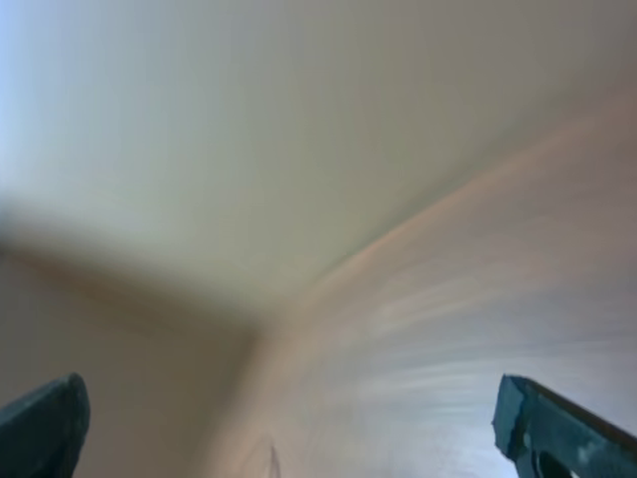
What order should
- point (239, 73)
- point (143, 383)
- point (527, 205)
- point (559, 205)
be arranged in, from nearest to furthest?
point (559, 205), point (527, 205), point (239, 73), point (143, 383)

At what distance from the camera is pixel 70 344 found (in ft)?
3.524

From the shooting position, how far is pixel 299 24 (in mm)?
428

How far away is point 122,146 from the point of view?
0.683m

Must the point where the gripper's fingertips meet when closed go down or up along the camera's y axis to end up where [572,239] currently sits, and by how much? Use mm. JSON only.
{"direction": "up", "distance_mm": 34}

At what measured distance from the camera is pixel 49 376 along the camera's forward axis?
40.60 inches

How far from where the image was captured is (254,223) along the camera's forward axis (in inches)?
30.52

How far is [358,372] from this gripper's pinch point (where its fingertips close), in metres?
0.454

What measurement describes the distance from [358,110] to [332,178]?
13.2cm

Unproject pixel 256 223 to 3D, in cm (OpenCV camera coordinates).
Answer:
(-11.2, -2.8, 77.2)

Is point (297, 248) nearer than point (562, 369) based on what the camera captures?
No

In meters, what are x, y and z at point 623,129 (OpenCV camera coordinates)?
(0.223, -0.081, 0.323)

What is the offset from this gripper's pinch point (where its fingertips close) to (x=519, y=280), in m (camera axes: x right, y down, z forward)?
(0.164, -0.001, 0.255)

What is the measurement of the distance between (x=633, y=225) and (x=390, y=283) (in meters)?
0.306

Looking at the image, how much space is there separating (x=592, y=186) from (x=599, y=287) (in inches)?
3.38

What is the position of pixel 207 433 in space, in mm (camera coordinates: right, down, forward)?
(-293, 512, 1119)

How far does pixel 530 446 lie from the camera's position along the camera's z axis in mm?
86

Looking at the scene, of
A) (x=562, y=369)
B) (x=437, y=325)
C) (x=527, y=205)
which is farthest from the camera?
(x=437, y=325)

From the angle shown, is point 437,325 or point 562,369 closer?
point 562,369

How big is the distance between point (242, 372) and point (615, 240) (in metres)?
0.983

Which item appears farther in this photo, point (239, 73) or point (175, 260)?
point (175, 260)

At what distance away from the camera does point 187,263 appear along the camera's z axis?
100.7 cm

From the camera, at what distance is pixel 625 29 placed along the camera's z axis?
0.356 m

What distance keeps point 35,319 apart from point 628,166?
1.237m

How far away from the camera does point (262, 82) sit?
0.502 meters

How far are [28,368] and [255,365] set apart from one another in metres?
0.565

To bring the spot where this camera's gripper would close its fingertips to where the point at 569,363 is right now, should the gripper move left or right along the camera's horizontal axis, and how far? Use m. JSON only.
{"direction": "right", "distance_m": 0.162}
